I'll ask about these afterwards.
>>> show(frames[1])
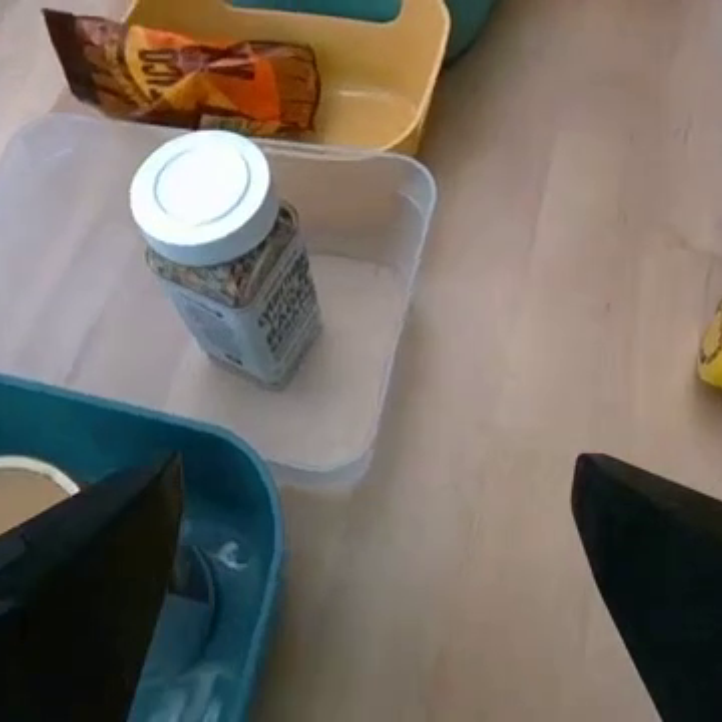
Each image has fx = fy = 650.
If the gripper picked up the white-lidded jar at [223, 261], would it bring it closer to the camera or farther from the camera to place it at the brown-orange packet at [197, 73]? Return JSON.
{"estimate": "farther"}
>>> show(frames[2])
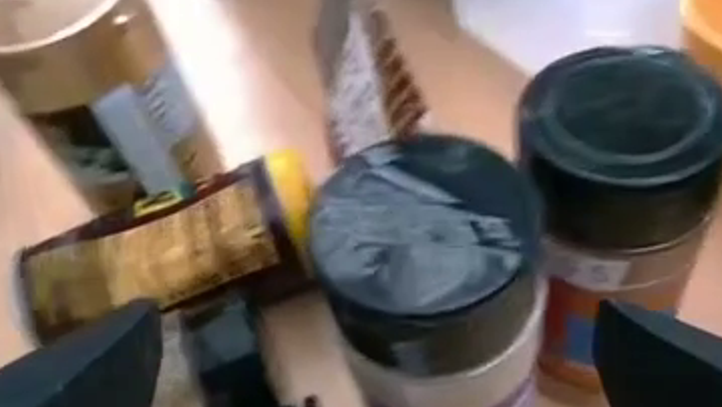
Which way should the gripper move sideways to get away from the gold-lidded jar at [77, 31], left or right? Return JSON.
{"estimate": "right"}
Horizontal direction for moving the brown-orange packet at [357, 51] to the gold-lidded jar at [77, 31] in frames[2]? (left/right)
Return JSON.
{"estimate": "left"}
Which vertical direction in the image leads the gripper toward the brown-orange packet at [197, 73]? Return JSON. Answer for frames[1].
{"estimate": "up"}
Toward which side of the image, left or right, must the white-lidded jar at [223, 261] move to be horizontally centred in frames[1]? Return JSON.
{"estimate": "right"}
